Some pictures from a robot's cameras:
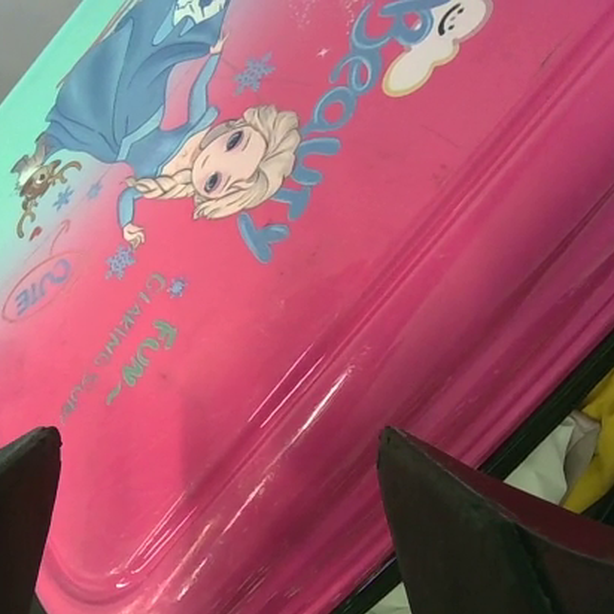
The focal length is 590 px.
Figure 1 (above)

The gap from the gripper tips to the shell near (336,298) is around 0.072 metres.
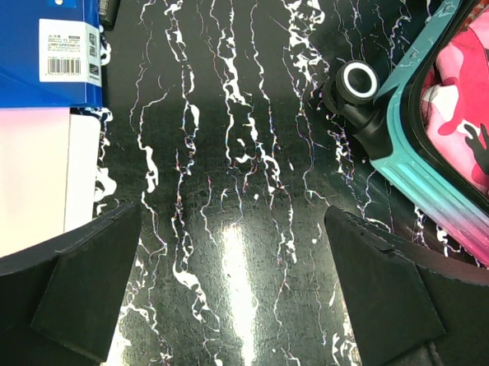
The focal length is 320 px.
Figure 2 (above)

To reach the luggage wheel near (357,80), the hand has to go right.
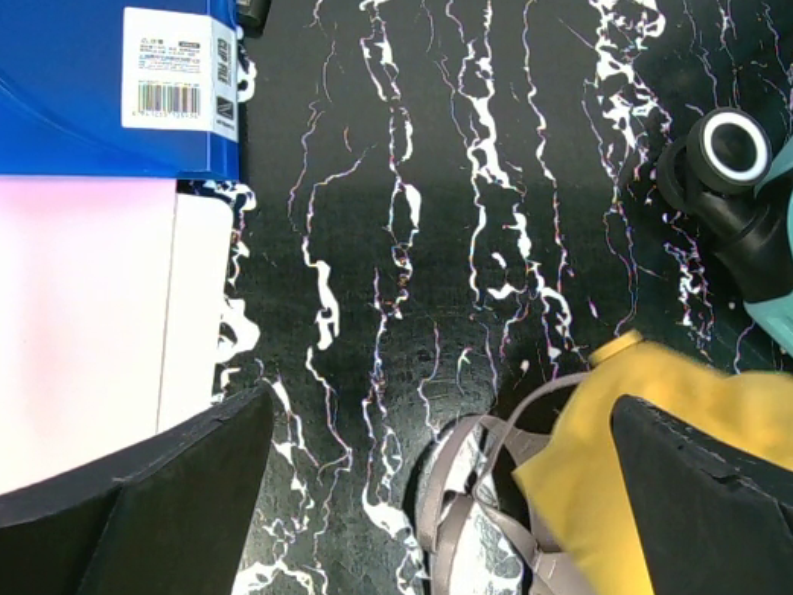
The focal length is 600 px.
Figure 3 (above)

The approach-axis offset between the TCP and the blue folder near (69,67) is 0.216 metres.
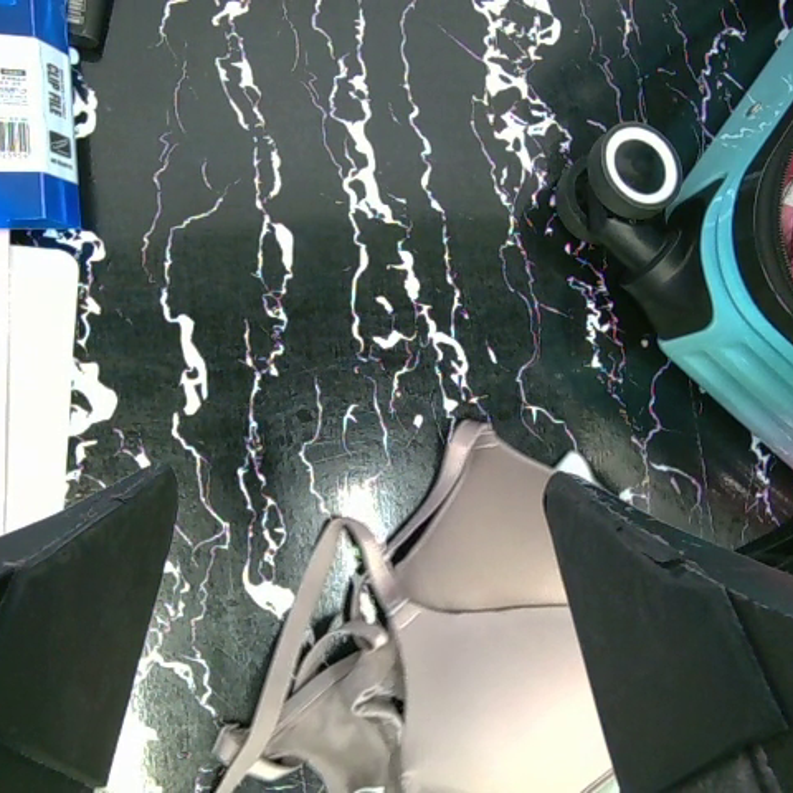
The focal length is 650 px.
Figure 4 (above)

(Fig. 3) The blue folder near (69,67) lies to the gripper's left.
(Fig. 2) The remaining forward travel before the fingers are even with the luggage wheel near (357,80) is 0.251 metres.
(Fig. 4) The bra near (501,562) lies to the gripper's right.
